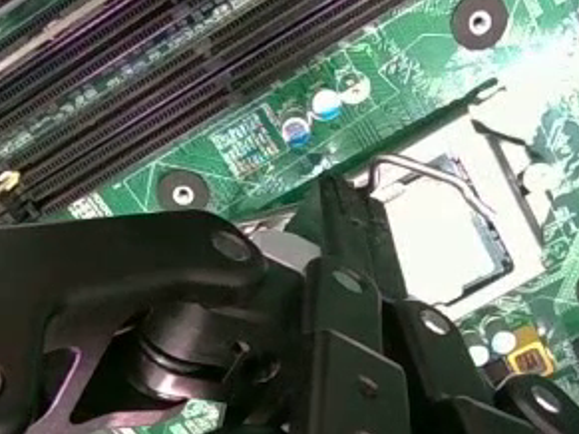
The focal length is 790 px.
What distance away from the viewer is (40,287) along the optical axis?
87 mm

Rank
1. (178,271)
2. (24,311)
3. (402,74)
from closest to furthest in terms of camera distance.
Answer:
1. (24,311)
2. (178,271)
3. (402,74)

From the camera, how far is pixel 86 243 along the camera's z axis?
99mm

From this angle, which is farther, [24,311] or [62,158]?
[62,158]

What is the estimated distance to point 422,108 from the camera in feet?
0.585

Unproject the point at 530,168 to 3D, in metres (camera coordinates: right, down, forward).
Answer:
(0.055, -0.011, 0.181)

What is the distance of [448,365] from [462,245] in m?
0.075

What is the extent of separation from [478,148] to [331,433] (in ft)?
0.369

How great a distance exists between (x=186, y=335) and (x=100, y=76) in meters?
0.081

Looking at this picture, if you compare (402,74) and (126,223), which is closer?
(126,223)

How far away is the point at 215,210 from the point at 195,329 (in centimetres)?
7.9

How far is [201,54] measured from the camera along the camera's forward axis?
0.167 m

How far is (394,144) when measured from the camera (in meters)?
0.181

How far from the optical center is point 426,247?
0.611 ft

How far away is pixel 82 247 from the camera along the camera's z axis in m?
0.097

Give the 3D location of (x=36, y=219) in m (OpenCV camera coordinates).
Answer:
(-0.057, 0.001, 0.177)

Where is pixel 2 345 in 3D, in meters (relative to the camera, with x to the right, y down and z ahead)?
(-0.028, 0.013, 0.076)

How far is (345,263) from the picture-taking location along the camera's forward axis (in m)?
0.129

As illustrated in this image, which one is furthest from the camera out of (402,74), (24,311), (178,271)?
(402,74)

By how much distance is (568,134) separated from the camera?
18.2 centimetres

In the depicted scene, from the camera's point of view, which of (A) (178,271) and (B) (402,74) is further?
(B) (402,74)

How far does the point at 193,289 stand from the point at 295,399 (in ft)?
0.073
